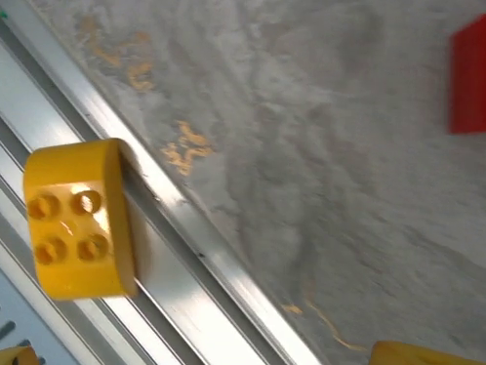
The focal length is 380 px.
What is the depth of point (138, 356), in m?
0.165
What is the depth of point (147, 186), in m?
0.151
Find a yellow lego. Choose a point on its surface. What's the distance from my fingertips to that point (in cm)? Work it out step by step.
Where the fingertips would meet: at (204, 363), depth ≈ 9.3 cm
Yellow lego: at (78, 223), depth ≈ 13.5 cm
Forward = object depth − fingertip depth = 13.5 − 9.3 = 4.2 cm
Right of the fingertips ≈ -4.4 cm
Down from the fingertips ≈ -3.4 cm
Straight-line distance = √(forward² + right² + down²) = √(4.2² + (-4.4)² + (-3.4)²) = 7.0 cm
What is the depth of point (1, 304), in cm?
17.5
